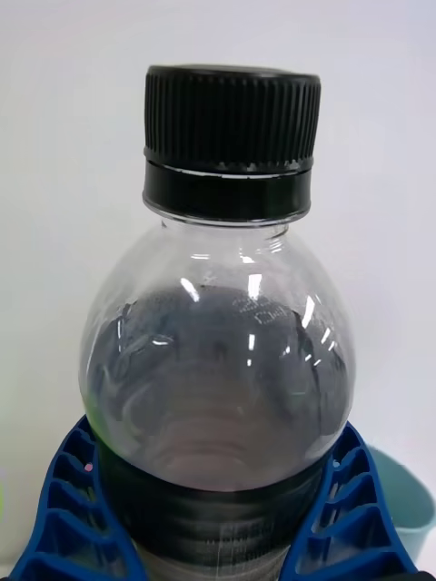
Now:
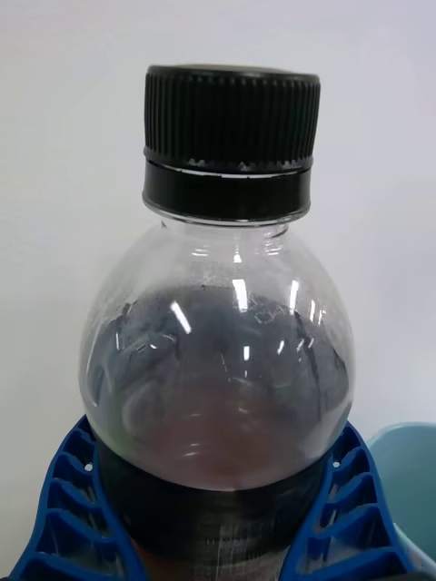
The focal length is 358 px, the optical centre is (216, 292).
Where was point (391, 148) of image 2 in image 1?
[334, 248]
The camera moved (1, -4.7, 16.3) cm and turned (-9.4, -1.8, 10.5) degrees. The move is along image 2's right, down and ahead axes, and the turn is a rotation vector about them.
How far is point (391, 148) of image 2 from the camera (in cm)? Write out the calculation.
Same point in image 1: (334, 248)
Lens distortion: small
Corrected for the turn = (334, 248) rotated by (9.4, 1.8, -10.5) degrees = (335, 163)
Shift in x = 335 - 391 = -56 px
Pixels from centre = 335 - 216 = 119 px
Depth = (focal length * move right - pixels from centre * move ahead) / shift = (358 * 1 - 119 * 16.3) / (-56) = (358 - 1939.7) / (-56) = -1581.7 / (-56) = 28.2 cm
